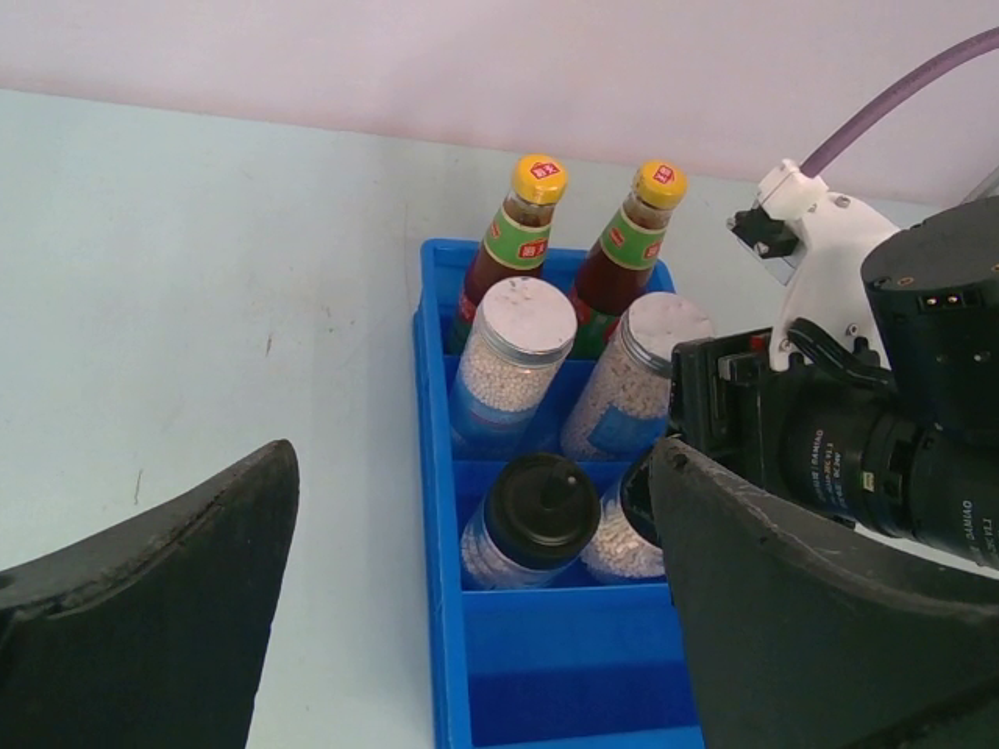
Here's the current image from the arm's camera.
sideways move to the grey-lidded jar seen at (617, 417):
9.2 cm to the right
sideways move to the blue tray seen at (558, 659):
5.1 cm to the right
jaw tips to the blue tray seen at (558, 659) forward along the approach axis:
5.2 cm
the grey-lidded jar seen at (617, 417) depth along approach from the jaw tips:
17.9 cm
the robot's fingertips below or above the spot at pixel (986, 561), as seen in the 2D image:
above
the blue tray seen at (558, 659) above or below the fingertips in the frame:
below
